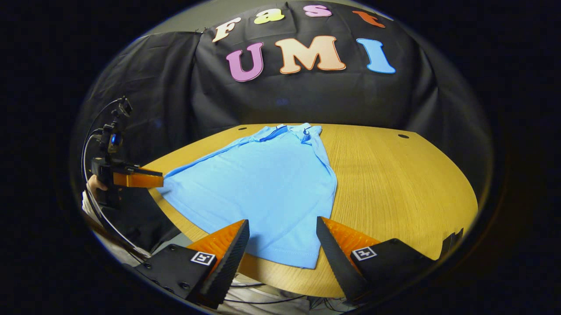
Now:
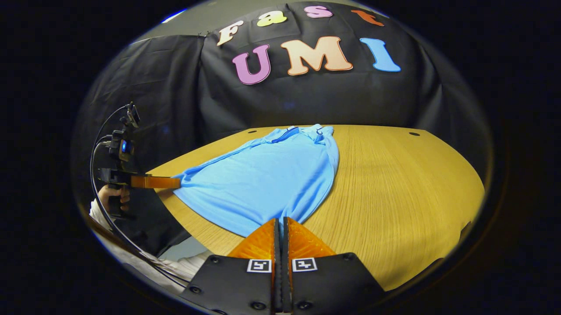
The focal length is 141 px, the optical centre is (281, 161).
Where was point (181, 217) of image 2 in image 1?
[171, 214]
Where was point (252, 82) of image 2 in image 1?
[244, 80]
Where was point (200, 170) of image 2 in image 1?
[190, 167]
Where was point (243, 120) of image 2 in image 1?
[234, 117]
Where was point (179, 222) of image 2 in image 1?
[169, 218]
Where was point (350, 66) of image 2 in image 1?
[343, 66]
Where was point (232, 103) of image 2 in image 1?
[223, 100]
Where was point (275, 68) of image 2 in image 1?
[268, 66]
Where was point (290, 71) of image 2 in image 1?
[282, 70]
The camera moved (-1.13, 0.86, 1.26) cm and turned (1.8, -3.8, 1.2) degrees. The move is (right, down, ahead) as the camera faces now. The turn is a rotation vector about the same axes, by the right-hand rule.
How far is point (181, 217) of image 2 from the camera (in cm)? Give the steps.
Same point in image 1: (171, 214)
Lens distortion: too large to triangulate
Depth by eye ≈ 18.0 cm
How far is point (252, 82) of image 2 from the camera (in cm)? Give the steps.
Same point in image 1: (244, 80)
Lens distortion: too large to triangulate
Depth by eye ≈ 73.4 cm
